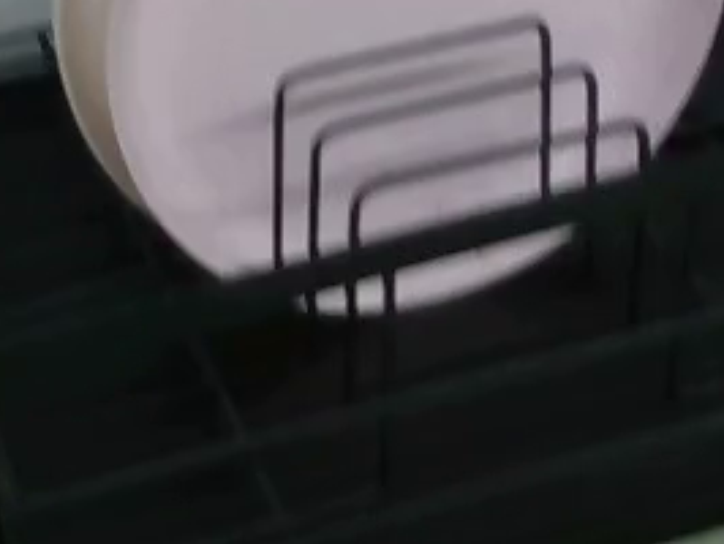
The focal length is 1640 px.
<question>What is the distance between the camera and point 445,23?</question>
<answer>Approximately 50.5 cm.</answer>
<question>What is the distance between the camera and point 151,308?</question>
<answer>Approximately 33.8 cm.</answer>
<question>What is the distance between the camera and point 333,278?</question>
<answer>Approximately 34.9 cm.</answer>
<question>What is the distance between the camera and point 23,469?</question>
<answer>Approximately 46.4 cm.</answer>
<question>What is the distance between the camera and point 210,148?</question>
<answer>Approximately 48.8 cm.</answer>
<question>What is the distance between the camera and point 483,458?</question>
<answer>Approximately 45.2 cm.</answer>
